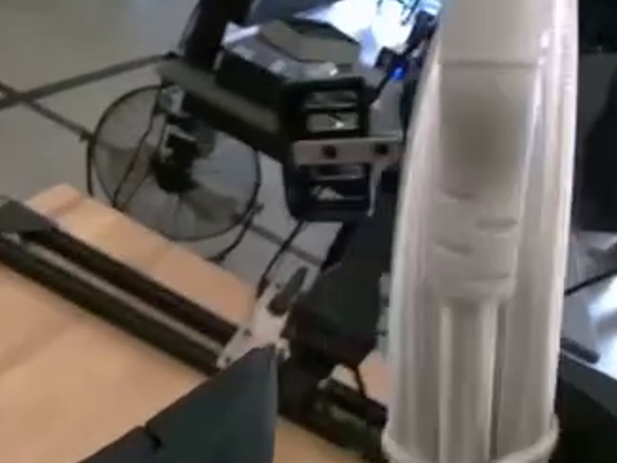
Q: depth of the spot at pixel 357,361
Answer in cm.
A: About 60.7 centimeters
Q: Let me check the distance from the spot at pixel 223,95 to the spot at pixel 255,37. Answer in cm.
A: About 11.0 centimeters
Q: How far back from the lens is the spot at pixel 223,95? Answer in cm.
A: About 93.5 centimeters
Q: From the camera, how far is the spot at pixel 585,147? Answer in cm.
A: About 19.9 centimeters
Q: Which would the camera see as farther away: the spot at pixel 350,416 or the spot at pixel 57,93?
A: The spot at pixel 57,93
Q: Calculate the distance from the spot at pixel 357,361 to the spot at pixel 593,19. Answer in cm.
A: About 42.3 centimeters
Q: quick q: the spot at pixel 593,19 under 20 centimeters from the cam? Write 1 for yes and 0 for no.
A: 0
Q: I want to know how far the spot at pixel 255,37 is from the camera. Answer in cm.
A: About 96.2 centimeters
